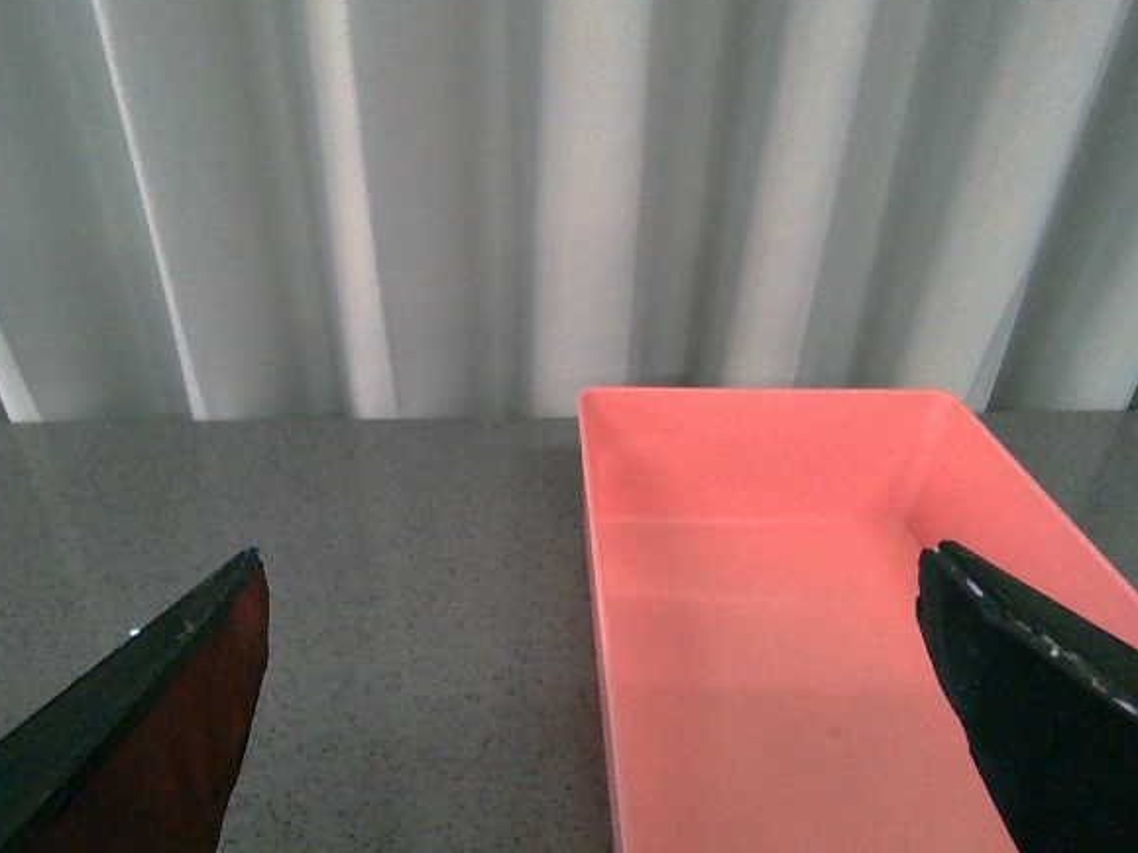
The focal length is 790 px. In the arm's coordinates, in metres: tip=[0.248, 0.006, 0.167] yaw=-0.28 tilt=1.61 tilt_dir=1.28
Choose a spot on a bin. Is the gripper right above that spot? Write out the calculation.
Bin: at (806, 598)
Going straight down, the gripper lands: below the picture
Gap right in the picture: about 0.172 m
Gap up in the picture: about 0.290 m
Picture right, in the arm's axes = (cos(yaw), sin(yaw)) = (cos(-0.28), sin(-0.28)) = (0.961, -0.276)
Picture up, in the arm's axes = (-sin(yaw), cos(yaw)) = (0.276, 0.961)
Move = gap right * picture right + gap up * picture up = 0.172 * (0.961, -0.276) + 0.290 * (0.276, 0.961) = (0.245, 0.231) m
Goal = tip + move = (0.248, 0.006) + (0.245, 0.231) = (0.493, 0.237) m
Length of the move = sqrt(0.245^2 + 0.231^2) = 0.337 m
Lined up (within 0.02 m)? 0.337 >= 0.02, so no
